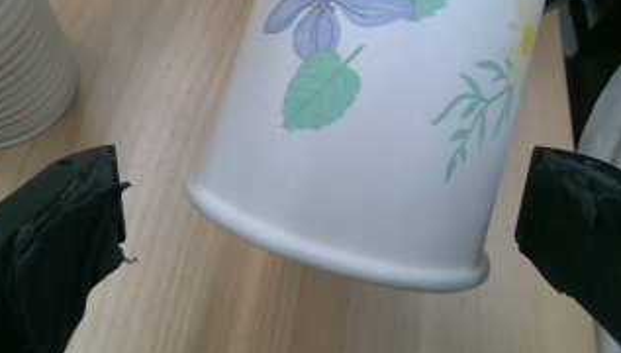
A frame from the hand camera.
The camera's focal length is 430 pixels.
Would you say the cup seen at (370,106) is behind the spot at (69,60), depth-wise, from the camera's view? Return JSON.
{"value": false}
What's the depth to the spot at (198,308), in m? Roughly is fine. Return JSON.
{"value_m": 0.17}
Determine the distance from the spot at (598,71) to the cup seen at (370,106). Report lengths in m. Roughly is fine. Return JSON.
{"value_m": 0.27}
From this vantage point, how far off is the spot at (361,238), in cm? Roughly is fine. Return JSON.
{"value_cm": 7}
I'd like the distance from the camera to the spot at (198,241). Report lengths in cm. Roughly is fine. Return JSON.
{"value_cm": 18}
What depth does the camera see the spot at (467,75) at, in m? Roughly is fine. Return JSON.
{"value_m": 0.06}
